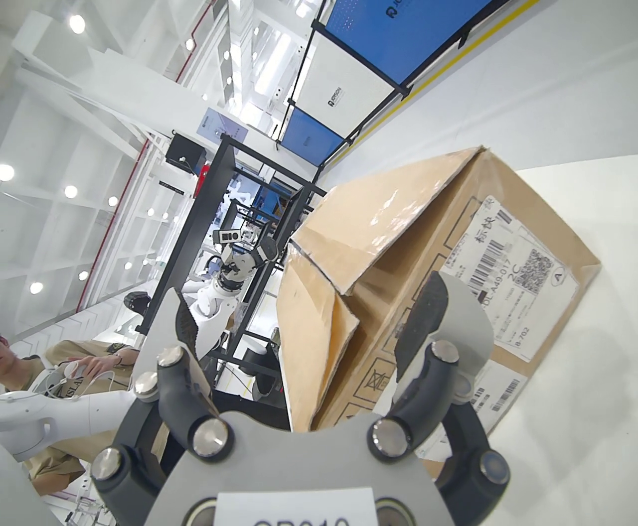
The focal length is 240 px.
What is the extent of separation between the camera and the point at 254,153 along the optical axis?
2.903 feet

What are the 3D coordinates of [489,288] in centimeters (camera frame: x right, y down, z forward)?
(13.0, 1.9, 17.0)

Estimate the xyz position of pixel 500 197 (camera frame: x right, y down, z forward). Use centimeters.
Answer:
(12.9, -4.4, 15.5)

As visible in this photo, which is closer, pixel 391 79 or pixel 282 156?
pixel 391 79

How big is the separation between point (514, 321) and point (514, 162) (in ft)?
4.00

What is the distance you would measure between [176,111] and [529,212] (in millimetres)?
4431

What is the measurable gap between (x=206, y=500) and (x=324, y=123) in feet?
13.43

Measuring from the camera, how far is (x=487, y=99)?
1.30 m

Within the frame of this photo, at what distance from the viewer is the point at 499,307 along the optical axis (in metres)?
0.17

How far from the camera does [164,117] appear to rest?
3.37 meters

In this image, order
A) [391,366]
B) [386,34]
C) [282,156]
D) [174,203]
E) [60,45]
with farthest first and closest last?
[174,203], [282,156], [60,45], [386,34], [391,366]

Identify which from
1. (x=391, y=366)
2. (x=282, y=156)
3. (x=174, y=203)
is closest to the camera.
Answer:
(x=391, y=366)

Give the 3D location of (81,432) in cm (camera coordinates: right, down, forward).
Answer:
(-47.8, 35.5, 48.0)

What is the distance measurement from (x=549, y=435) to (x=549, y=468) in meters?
0.02

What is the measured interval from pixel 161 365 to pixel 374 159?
2.82 m

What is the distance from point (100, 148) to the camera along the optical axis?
14.052 ft

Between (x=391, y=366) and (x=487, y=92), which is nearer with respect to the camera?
(x=391, y=366)

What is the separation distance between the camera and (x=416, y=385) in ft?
0.23

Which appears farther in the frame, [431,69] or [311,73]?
[311,73]

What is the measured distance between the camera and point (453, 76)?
1727mm

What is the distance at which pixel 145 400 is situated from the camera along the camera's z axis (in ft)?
0.24

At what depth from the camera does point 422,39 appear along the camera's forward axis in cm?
185.3

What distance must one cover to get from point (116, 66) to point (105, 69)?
147 mm
